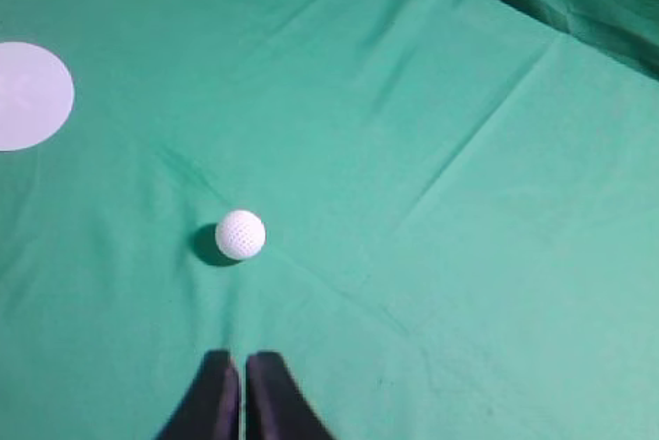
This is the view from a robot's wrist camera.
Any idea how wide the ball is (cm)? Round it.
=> 4
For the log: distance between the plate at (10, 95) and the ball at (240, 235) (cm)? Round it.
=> 28
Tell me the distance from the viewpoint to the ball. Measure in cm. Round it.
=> 54
